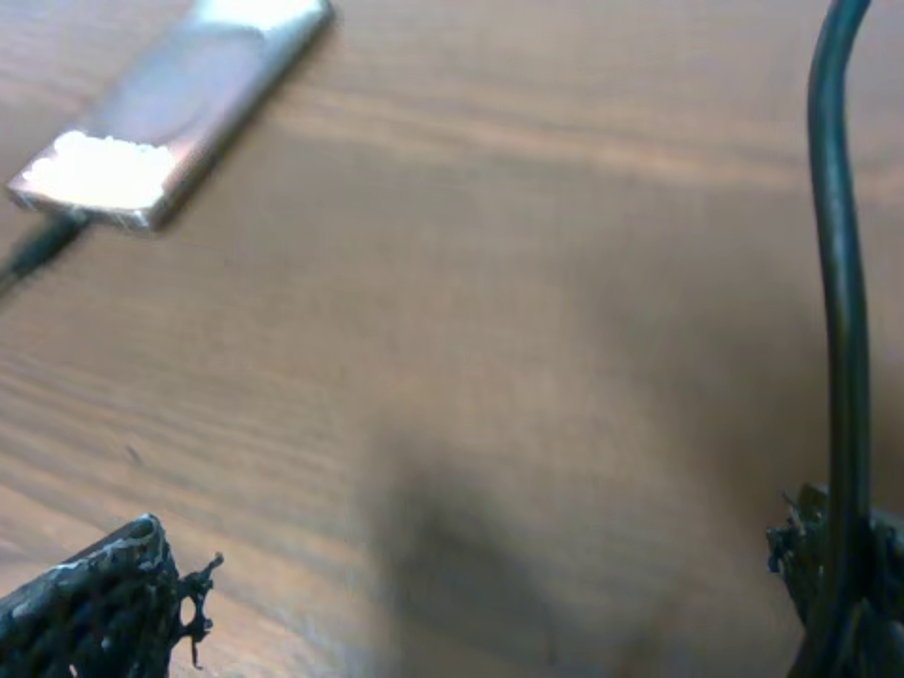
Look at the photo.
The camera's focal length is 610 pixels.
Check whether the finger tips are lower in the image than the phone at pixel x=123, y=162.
yes
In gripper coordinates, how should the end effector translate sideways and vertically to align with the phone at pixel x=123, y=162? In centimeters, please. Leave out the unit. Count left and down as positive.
(14.0, -3.2)
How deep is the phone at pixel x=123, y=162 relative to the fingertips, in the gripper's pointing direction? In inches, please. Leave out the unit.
7.3
